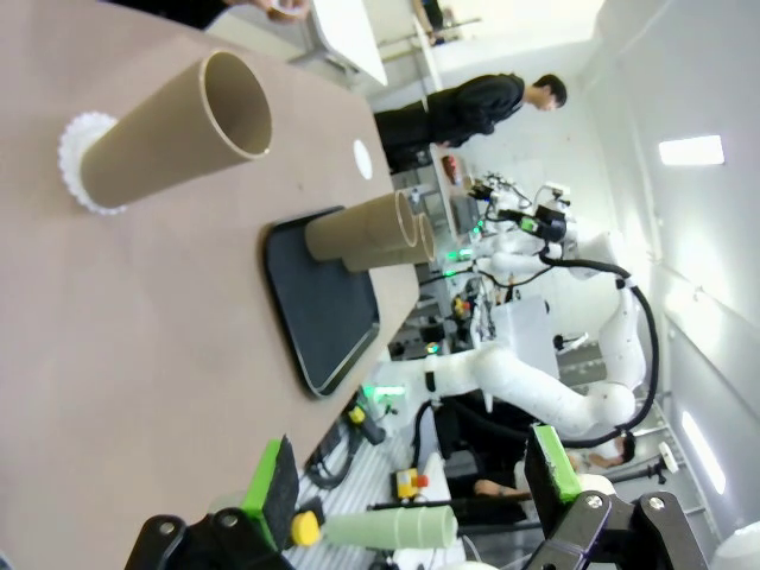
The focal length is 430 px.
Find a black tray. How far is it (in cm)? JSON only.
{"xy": [325, 303], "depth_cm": 69.1}
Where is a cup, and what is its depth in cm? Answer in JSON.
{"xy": [204, 124], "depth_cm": 24.3}
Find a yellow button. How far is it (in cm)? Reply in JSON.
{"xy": [304, 529], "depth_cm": 67.8}
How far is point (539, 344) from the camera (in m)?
2.648
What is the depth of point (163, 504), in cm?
31.6
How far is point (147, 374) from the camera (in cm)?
34.1
